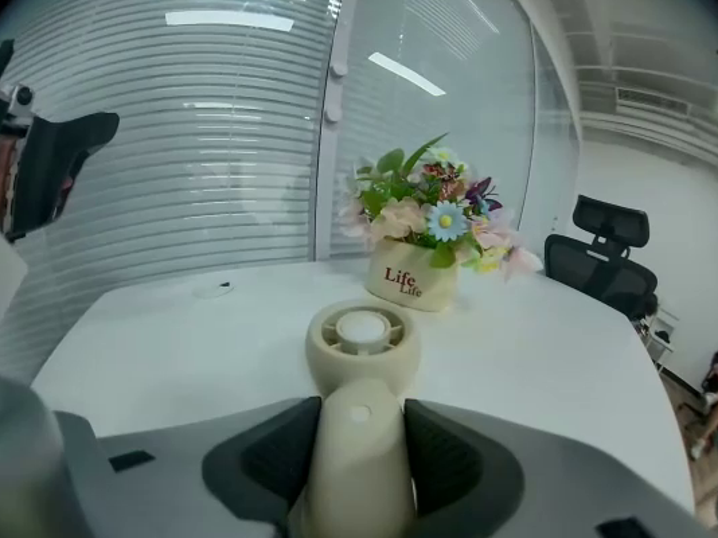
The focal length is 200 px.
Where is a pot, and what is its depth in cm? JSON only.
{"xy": [412, 284], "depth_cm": 24.0}
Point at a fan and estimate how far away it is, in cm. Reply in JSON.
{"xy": [363, 346], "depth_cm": 10.3}
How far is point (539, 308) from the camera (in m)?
0.315
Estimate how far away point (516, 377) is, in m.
0.153
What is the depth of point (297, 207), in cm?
35.5
